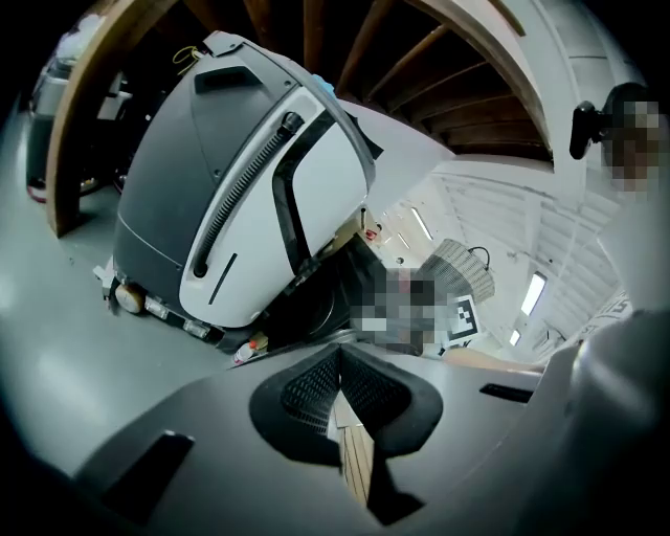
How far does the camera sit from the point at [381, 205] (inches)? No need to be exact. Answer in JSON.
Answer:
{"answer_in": 71}
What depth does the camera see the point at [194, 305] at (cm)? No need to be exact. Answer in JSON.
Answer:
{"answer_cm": 43}
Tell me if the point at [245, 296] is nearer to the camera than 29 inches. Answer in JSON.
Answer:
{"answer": true}
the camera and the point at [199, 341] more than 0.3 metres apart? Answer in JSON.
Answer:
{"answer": true}
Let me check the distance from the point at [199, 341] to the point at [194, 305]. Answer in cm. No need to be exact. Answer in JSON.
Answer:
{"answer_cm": 32}
